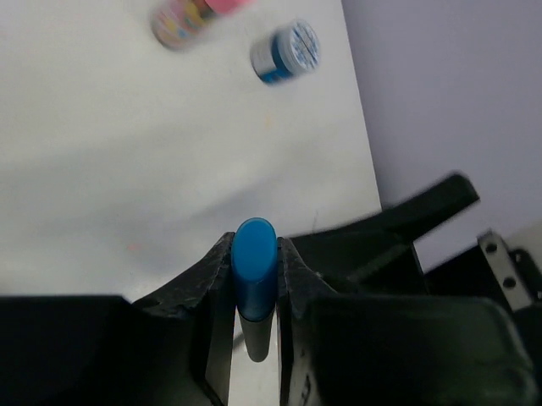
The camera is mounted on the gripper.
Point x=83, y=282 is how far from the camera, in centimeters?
Maybe 30.4 cm.
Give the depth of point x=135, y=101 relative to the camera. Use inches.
13.3 in or so.
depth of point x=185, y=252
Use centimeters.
Depth: 37.9 cm.
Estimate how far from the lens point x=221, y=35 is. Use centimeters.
Roughly 41.4 cm from the viewpoint.
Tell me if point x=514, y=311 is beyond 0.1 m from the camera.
Yes.
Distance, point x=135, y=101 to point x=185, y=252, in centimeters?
My estimate is 17.0 cm.
